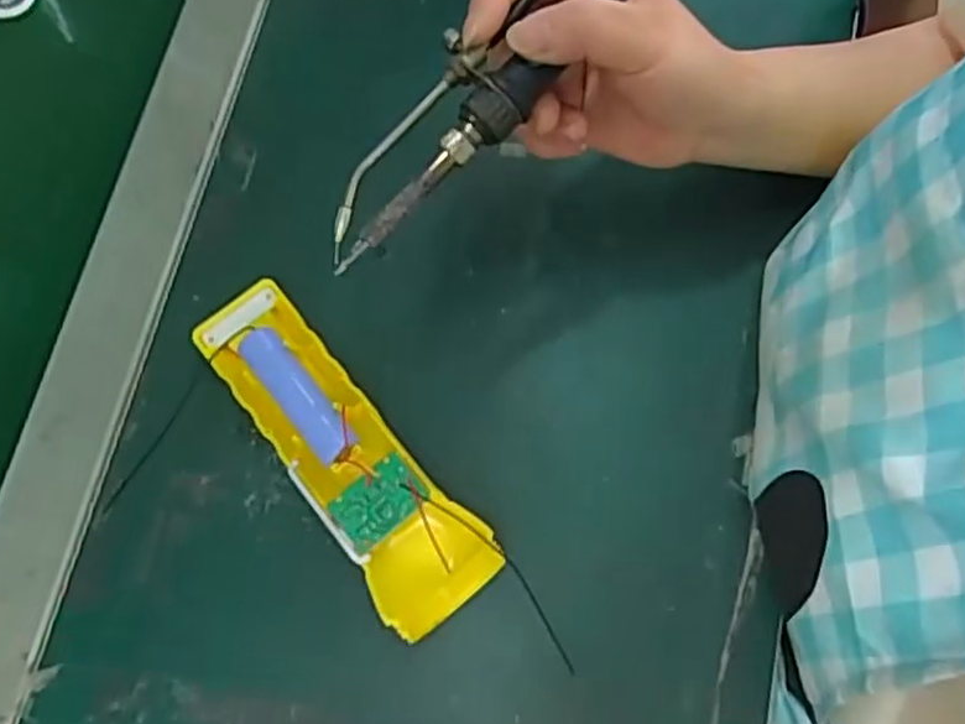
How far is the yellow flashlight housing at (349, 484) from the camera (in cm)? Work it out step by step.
Opposite edges: (220, 308), (461, 608)
Real size ≈ 16.5 cm
Apparent size = √((461 − 220)² + (608 − 308)²) = 385 px
Focal length ≈ 810 px
Depth = focal length × real size ÷ apparent size = 810 × 16.5 ÷ 385 = 34.7 cm
